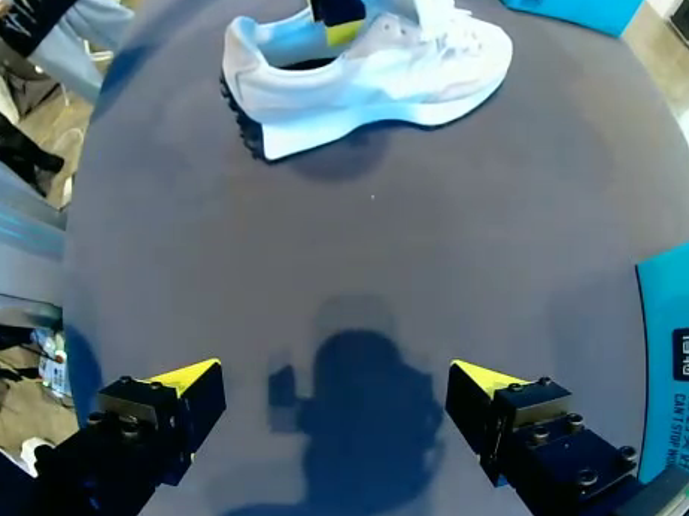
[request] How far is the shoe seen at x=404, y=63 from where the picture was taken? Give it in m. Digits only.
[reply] 0.203
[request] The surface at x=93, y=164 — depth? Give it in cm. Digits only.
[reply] 28.8
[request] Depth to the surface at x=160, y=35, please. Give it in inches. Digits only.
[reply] 13.3
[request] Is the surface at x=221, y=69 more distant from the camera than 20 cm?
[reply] yes
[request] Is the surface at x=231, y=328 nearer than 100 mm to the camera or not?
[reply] no
